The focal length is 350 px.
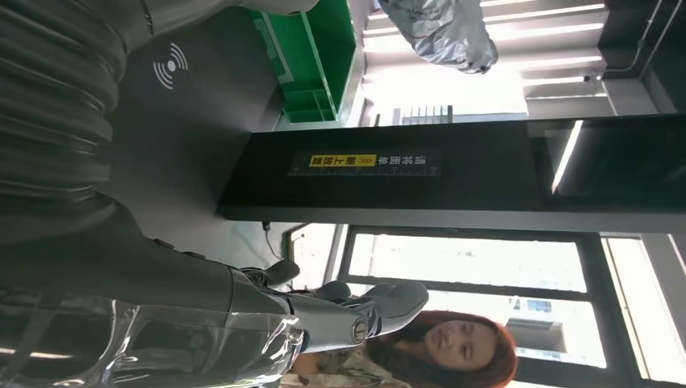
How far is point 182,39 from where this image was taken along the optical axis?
0.44 metres

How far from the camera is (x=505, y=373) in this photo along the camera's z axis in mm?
807

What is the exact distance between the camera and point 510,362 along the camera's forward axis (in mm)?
818
